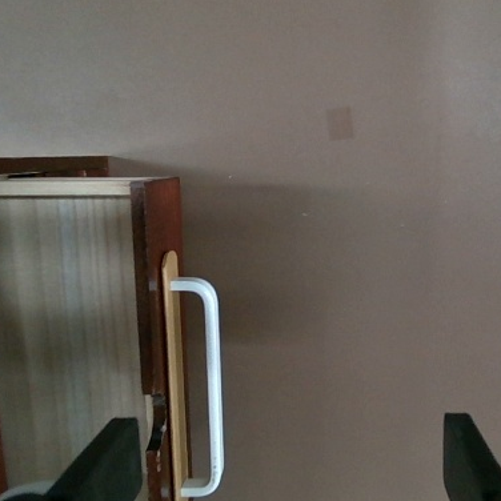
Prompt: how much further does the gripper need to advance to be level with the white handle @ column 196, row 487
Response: Still 0.202 m.

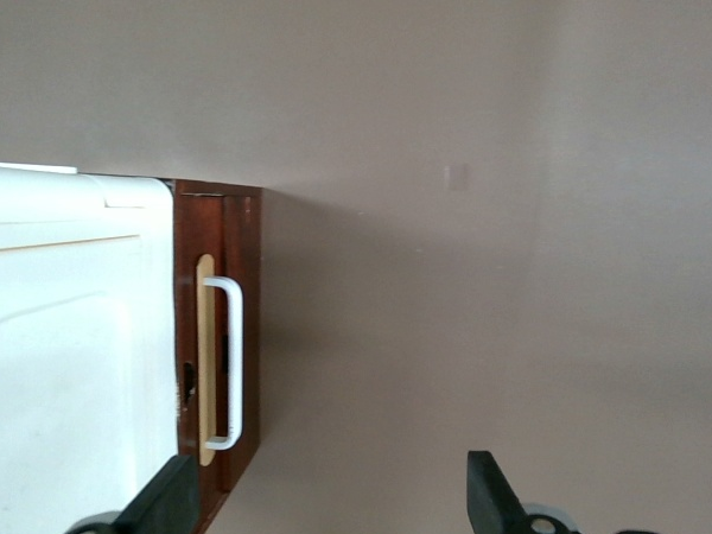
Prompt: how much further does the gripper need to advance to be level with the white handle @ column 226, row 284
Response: Still 0.256 m.

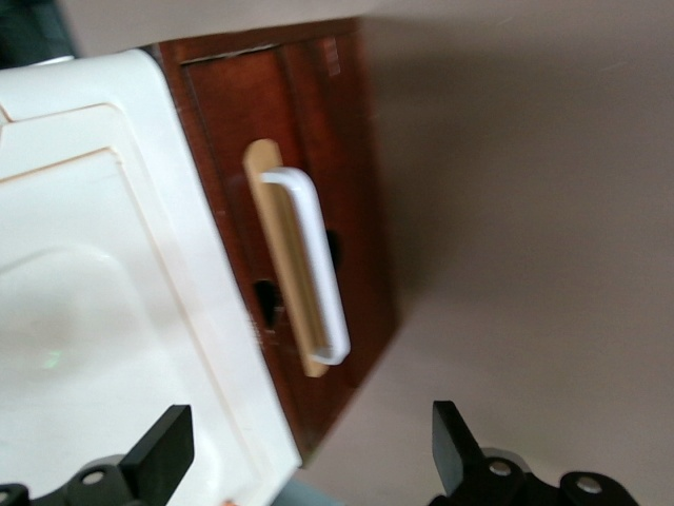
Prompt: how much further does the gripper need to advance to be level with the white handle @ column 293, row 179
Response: Still 0.115 m.

